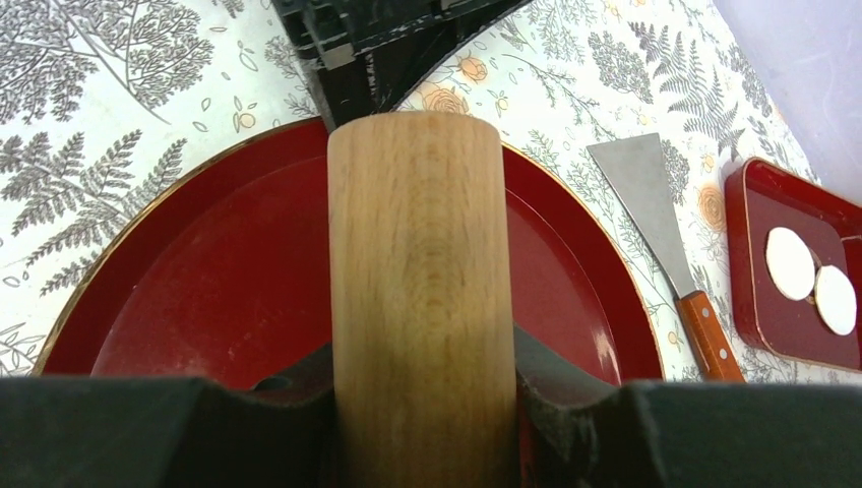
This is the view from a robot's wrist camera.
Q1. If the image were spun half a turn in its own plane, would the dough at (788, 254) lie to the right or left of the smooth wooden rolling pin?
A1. left

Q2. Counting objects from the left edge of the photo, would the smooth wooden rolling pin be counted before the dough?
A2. yes

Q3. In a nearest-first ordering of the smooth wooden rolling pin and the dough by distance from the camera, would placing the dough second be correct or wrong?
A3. correct

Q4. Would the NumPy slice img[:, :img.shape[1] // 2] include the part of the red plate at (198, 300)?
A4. yes

